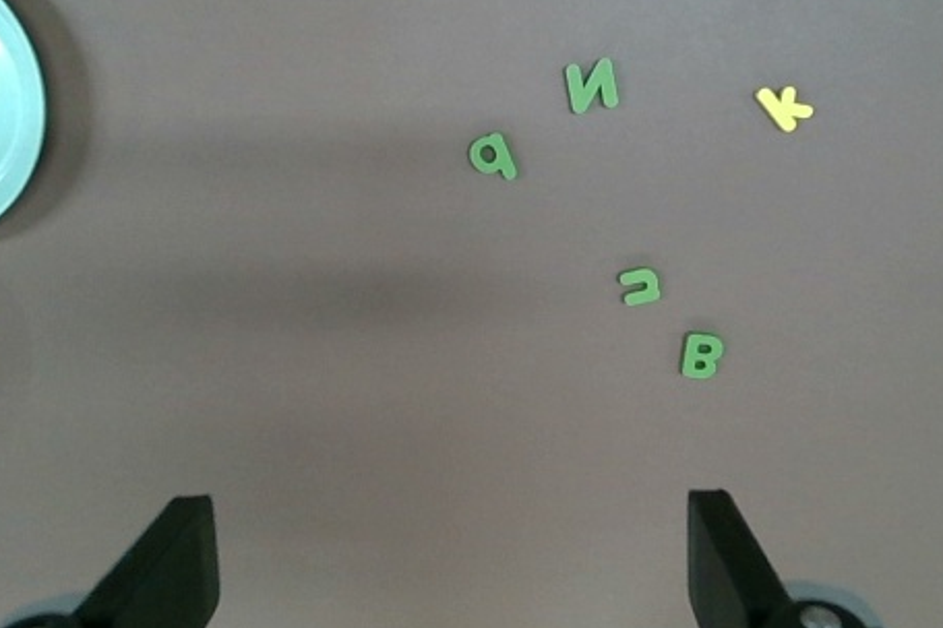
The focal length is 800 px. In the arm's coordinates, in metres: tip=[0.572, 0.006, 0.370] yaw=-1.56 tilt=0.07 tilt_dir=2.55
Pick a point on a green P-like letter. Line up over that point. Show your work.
Green P-like letter: at (491, 155)
Spot straight below the gripper: (507, 203)
Offset right in the picture ≈ -0.011 m
Offset up in the picture ≈ 0.032 m
Picture right, in the arm's axes = (cos(yaw), sin(yaw)) = (cos(-1.56), sin(-1.56)) = (0.011, -1.000)
Picture up, in the arm's axes = (-sin(yaw), cos(yaw)) = (1.000, 0.011)
Move = offset right × picture right + offset up × picture up = -0.011 × (0.011, -1.000) + 0.032 × (1.000, 0.011) = (0.032, 0.011) m
Goal = tip + move = (0.572, 0.006) + (0.032, 0.011) = (0.604, 0.017) m
Length of the move = √(0.032² + 0.011²) = 0.034 m
Lined up before the move (within 0.02 m)? 0.034 ≥ 0.02, so no
